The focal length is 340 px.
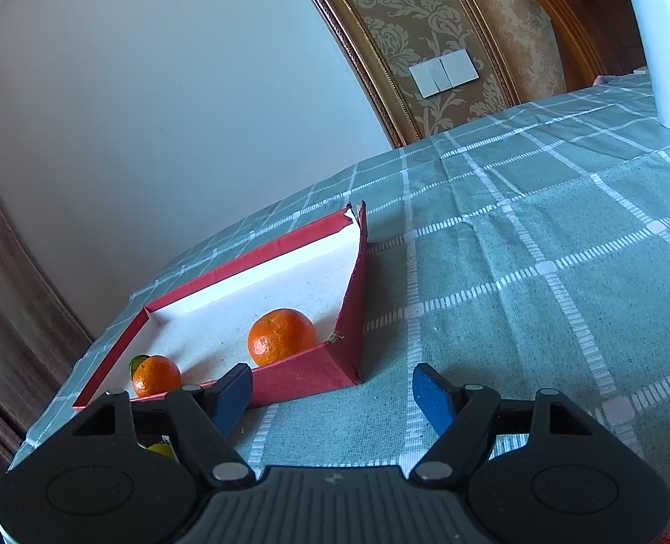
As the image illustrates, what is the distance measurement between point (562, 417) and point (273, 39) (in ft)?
3.126

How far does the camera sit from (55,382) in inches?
33.55

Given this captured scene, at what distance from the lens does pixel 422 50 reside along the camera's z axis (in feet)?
2.398

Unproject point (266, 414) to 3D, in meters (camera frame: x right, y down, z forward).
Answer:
(-0.042, 0.087, 0.198)

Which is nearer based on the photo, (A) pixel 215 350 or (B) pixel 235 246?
(A) pixel 215 350

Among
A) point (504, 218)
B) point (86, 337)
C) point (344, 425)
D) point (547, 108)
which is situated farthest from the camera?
point (86, 337)

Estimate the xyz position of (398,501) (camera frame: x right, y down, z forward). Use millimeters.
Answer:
(11, 37, 47)

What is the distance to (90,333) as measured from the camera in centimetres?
105.8

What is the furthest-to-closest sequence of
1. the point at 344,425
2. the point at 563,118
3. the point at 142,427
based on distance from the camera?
the point at 563,118, the point at 344,425, the point at 142,427

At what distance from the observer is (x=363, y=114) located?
0.836 meters

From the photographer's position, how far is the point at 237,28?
2.370ft

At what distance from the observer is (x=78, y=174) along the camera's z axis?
848 mm

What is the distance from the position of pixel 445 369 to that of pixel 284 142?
0.827 meters

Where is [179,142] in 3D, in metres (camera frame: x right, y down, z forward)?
(-0.431, -0.365, 0.850)

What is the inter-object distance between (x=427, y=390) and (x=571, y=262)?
0.134 meters

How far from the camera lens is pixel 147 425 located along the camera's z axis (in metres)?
0.079

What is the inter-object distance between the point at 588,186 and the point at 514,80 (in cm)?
78.4

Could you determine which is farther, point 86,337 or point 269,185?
point 86,337

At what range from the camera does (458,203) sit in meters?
0.318

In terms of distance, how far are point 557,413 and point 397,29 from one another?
2.979ft

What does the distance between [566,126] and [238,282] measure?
0.462 metres

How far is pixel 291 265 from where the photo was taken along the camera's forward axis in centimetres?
36.3

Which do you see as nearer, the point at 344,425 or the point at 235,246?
the point at 344,425
